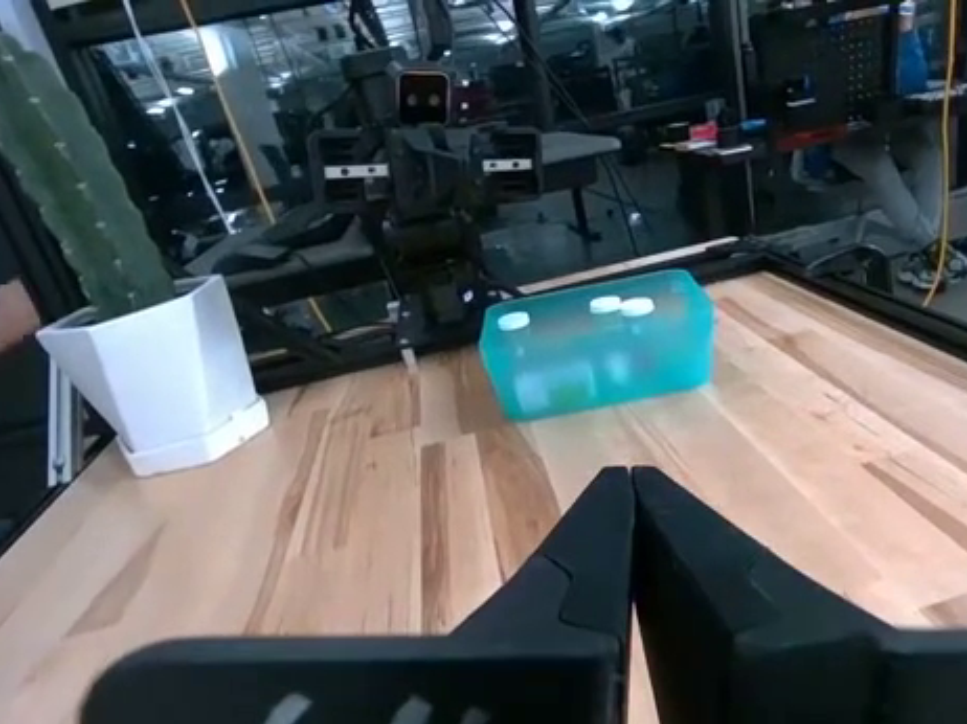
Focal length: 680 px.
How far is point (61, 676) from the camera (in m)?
0.349
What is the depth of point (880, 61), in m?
2.282
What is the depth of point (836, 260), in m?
0.668
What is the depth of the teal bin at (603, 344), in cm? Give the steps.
Real size ~ 17.4 cm
Edge pixels: (485, 367), (711, 323)
Size in pixels = sqrt((711 - 485)**2 + (367 - 323)**2) = 230 px
Depth = focal length * real size / size in pixels = 680 * 17.4 / 230 = 51.4 cm
